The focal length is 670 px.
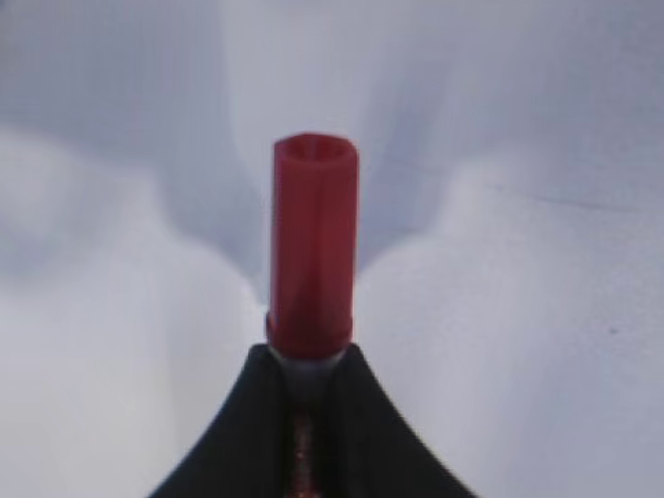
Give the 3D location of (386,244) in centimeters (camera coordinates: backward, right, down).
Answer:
(-13.7, 1.1, -0.1)

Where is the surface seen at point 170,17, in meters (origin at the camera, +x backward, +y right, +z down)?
(-0.112, -0.027, -0.039)

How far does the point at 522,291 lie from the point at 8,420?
0.394 feet

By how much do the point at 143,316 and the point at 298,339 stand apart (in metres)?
0.057

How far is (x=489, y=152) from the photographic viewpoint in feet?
0.420

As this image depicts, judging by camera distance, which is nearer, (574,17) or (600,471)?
(574,17)

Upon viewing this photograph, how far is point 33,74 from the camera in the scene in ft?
0.382

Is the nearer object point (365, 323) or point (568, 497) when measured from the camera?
point (365, 323)

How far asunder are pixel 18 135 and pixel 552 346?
11.8cm

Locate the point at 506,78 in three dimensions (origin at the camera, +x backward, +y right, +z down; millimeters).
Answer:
(-121, 31, -30)

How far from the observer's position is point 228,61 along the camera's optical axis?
11.7 centimetres

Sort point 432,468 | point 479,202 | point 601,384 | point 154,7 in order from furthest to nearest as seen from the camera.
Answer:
point 601,384, point 479,202, point 154,7, point 432,468

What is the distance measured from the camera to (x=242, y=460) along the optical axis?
0.081 metres

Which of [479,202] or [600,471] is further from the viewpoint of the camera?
[600,471]

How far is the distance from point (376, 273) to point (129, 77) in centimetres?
6.2

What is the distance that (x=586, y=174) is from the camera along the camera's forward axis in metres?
0.131

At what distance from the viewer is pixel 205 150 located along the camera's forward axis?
0.410ft

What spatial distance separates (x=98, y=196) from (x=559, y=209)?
0.090 meters

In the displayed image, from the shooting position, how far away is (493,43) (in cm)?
11.8

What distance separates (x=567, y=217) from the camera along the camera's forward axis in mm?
136

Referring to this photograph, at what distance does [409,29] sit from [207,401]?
94 mm

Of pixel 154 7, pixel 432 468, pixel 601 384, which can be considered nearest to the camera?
pixel 432 468

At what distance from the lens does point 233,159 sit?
0.126 meters
